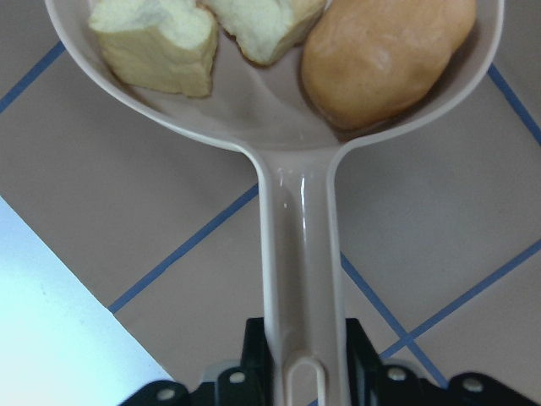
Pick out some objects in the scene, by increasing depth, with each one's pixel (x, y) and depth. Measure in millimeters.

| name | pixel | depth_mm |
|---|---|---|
| bread chunk | [163, 46] | 210 |
| bread chunk | [365, 63] | 212 |
| bread chunk | [264, 30] | 225 |

